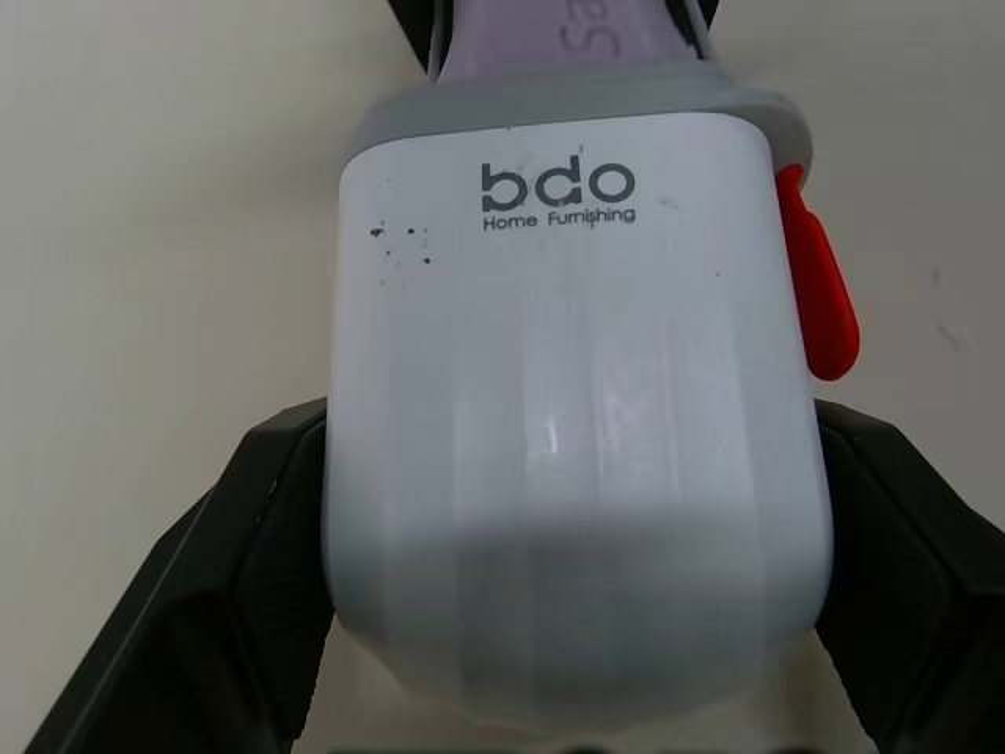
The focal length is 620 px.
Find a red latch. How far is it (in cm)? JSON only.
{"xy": [815, 299], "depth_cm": 9.0}
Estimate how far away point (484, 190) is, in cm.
7.8
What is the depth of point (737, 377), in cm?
6.9
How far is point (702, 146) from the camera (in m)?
0.078
